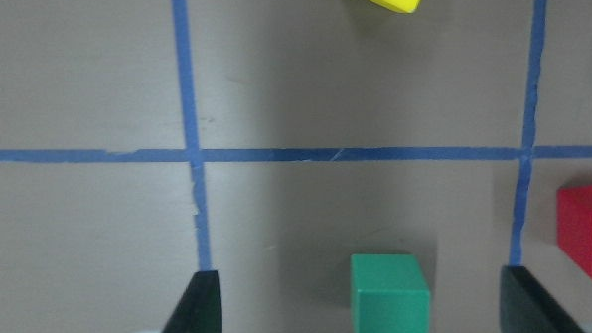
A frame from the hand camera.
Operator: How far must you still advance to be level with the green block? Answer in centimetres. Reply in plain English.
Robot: 14.1cm forward.
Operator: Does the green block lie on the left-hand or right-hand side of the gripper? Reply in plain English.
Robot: Confirmed: right.
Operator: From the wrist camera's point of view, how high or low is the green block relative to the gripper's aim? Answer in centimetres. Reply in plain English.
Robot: Shift 7.6cm down to line up.
